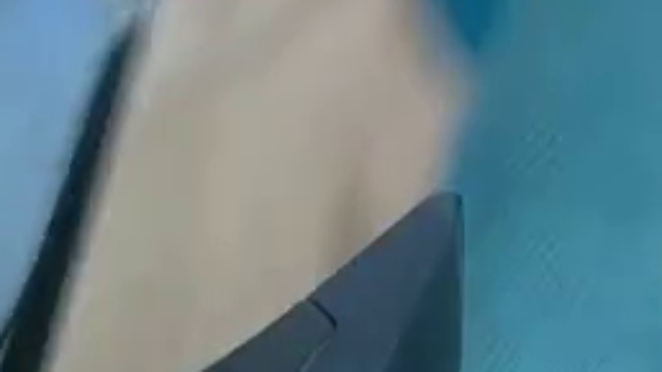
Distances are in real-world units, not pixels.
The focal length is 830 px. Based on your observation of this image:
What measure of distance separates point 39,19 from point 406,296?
0.498 metres

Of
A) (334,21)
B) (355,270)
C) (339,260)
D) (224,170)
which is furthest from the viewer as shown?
(334,21)

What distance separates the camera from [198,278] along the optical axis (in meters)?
0.346

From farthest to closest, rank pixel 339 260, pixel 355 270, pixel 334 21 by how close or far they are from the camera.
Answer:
1. pixel 334 21
2. pixel 339 260
3. pixel 355 270

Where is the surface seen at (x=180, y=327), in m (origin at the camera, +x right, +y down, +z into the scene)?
(-0.053, 0.051, 0.334)

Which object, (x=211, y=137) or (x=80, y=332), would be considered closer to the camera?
(x=80, y=332)

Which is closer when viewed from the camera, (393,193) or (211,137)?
(393,193)

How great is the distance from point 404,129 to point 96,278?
0.137m

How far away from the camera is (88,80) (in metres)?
0.456

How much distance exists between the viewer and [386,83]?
1.263 feet

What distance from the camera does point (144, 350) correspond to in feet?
1.091

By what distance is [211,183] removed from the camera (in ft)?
1.241

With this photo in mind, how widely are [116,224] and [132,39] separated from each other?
130 millimetres

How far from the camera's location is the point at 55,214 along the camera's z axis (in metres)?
0.393

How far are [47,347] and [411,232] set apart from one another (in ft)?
0.936

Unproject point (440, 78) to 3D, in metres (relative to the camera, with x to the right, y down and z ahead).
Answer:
(0.050, -0.049, 0.375)

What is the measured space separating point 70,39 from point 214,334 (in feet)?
0.794

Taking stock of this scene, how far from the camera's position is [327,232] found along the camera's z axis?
1.117ft

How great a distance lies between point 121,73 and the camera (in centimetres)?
45.0

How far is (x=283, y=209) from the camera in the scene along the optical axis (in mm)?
355

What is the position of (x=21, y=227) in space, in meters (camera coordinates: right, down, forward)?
(-0.132, 0.016, 0.401)

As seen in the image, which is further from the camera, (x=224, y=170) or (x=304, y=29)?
(x=304, y=29)

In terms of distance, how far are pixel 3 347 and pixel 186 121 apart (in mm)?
120
